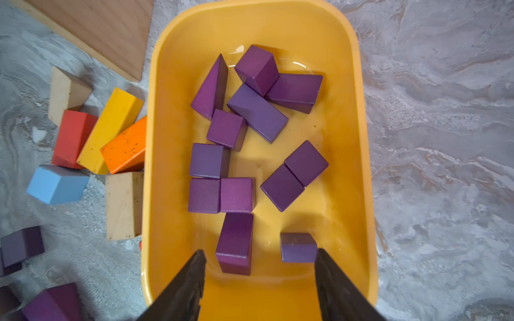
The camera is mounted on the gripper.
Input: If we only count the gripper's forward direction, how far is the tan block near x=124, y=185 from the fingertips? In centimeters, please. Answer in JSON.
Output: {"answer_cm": 8.3}
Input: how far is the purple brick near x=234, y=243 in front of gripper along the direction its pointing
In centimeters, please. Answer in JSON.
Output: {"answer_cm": 5.2}
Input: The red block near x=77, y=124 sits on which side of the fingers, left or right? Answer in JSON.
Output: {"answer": "left"}
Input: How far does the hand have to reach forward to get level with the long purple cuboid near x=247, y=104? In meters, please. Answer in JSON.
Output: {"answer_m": 0.127}
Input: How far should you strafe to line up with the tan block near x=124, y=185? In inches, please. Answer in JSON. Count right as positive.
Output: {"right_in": -5.2}
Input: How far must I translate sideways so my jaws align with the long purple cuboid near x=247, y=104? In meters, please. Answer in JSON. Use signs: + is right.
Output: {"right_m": -0.012}
